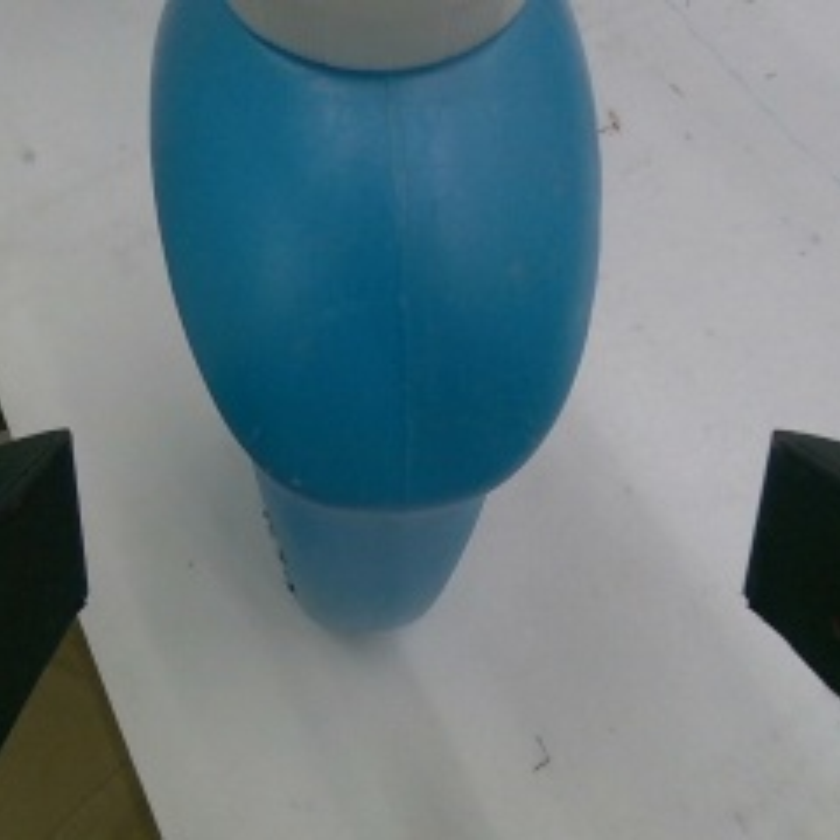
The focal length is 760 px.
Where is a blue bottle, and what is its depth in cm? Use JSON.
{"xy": [383, 197], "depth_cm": 7.3}
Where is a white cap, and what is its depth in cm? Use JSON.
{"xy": [355, 40], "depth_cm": 6.8}
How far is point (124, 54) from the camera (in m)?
0.308
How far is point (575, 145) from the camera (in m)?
0.079
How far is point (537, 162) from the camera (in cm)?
7.6
